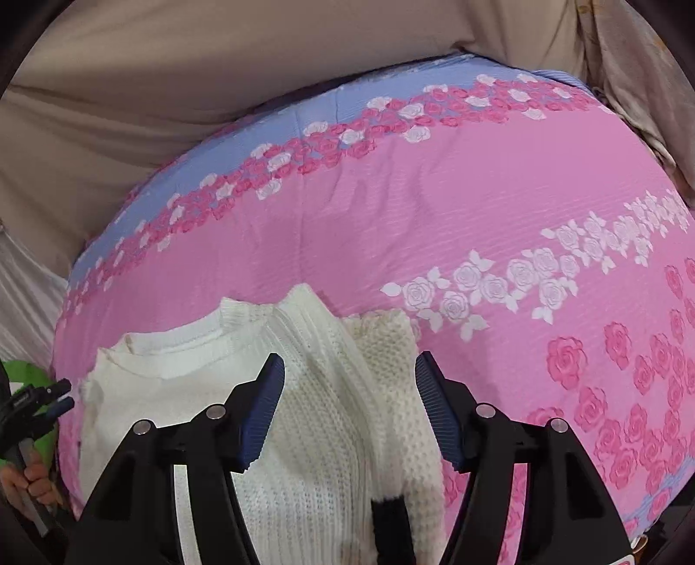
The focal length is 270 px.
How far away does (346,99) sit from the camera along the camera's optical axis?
35.1 cm

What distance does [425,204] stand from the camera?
22.1cm

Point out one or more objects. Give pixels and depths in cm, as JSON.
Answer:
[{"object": "white knit sweater", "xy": [313, 434], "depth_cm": 13.3}]

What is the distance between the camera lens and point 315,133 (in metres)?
0.329

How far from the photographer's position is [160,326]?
0.255 metres

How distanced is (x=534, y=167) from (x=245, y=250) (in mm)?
314

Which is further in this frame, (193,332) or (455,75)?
(455,75)

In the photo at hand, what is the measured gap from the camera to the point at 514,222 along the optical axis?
18.7 cm

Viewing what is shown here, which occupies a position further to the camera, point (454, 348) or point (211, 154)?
point (211, 154)

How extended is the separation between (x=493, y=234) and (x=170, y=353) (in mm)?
318

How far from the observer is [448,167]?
9.19 inches

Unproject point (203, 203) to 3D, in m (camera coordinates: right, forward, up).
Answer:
(-0.211, 0.338, 0.128)

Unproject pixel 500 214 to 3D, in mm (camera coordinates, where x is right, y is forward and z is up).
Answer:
(130, 195, 65)

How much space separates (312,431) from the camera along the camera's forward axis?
0.439 feet

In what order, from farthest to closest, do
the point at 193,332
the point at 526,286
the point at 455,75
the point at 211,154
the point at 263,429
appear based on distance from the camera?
the point at 211,154, the point at 455,75, the point at 193,332, the point at 526,286, the point at 263,429

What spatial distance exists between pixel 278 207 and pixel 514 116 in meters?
0.327

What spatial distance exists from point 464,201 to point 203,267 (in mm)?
277

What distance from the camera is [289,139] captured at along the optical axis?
1.124ft
